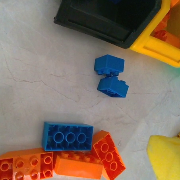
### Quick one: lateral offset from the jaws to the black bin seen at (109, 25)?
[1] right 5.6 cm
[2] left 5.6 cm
1

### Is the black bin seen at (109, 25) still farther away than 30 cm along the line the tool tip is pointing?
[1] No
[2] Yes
1

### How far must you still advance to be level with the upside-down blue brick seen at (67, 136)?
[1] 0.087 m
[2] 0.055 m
1

